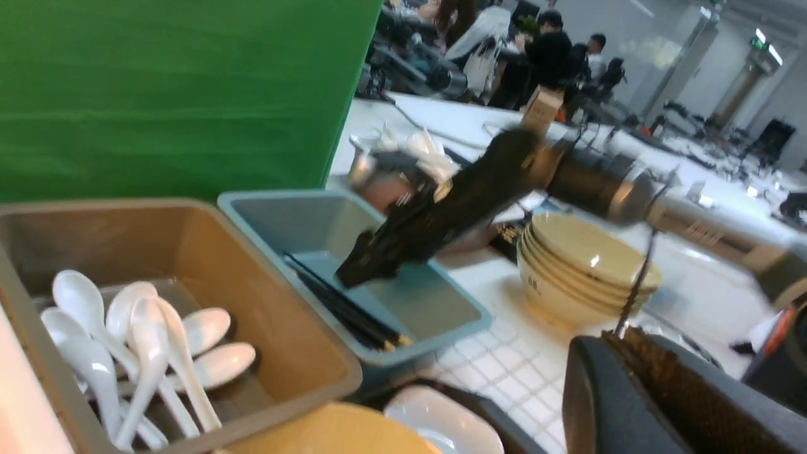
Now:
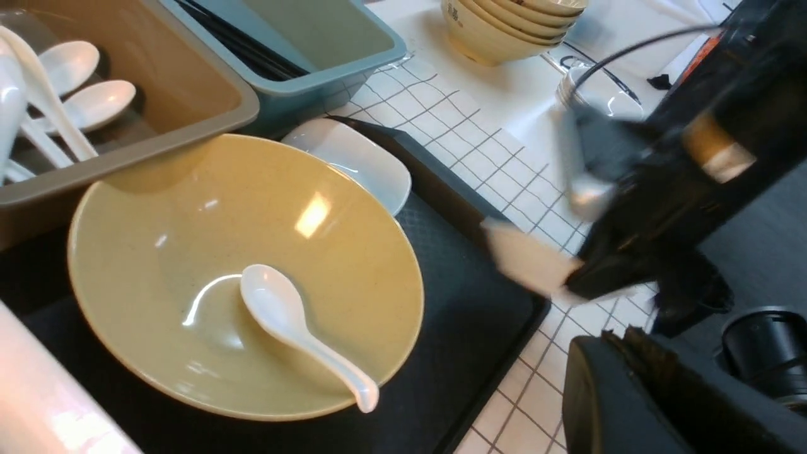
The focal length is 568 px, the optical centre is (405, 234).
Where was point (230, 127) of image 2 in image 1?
[335, 397]
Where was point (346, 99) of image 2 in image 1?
[433, 359]
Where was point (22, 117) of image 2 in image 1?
[160, 377]
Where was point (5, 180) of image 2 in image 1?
[138, 440]
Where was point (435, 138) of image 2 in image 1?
[518, 403]
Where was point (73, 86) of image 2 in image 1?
[205, 347]
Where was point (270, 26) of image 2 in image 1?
[370, 291]
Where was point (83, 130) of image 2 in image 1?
[206, 389]
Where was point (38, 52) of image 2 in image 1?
[182, 317]
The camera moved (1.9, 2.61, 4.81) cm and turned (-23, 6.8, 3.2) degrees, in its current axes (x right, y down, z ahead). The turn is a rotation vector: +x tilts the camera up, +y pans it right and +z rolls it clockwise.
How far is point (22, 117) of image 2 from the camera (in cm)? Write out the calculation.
In image 1: (160, 377)
Lens distortion: small
Corrected for the turn = (160, 377) rotated by (23, -6.8, -3.2) degrees = (84, 163)
Shift in x = 84 - 22 = 62 px
Pixels from centre = 84 - 405 = -321 px
Depth = (focal length * move right - pixels from centre * move ahead) / shift = (568 * 1.9 - (-321) * 4.81) / 62 = (1079.2 - (-1544.01)) / 62 = 2623.21 / 62 = 42.3 cm
